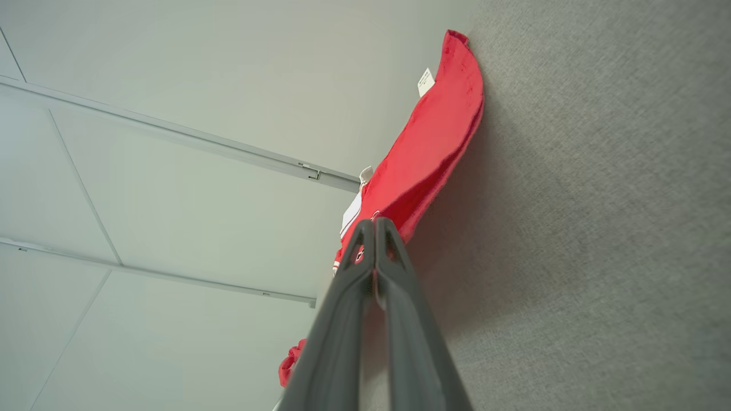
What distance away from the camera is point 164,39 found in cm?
59.6

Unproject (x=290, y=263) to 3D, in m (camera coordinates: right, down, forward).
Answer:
(-0.325, 0.261, 1.232)

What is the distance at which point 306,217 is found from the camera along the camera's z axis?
1022 millimetres

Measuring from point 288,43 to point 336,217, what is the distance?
0.58m

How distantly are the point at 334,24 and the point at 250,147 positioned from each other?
1.339 feet

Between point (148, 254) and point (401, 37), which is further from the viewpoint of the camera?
point (148, 254)

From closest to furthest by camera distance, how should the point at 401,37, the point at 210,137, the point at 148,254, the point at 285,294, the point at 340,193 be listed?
the point at 401,37
the point at 210,137
the point at 340,193
the point at 148,254
the point at 285,294

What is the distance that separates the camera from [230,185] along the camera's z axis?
0.91 m

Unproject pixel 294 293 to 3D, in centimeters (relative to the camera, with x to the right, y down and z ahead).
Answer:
(-36.1, 45.4, 143.0)

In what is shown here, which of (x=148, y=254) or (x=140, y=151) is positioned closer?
(x=140, y=151)

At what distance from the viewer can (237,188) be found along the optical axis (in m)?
0.92

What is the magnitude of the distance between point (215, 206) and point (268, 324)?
709 millimetres

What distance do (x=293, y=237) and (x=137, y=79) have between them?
2.220 ft

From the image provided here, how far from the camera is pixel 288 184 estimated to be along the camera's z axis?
0.91 m

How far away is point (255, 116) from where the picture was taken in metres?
0.74

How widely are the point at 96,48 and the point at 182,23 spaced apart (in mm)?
225

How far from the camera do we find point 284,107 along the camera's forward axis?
2.355 ft

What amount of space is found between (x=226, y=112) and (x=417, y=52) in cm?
49.9

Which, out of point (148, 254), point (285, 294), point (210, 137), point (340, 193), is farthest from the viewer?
point (285, 294)

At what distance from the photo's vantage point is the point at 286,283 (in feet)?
4.46

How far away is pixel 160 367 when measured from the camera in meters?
1.11

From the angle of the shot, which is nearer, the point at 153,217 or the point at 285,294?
the point at 153,217

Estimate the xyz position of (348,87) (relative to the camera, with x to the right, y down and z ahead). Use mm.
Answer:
(-40, -281, 676)
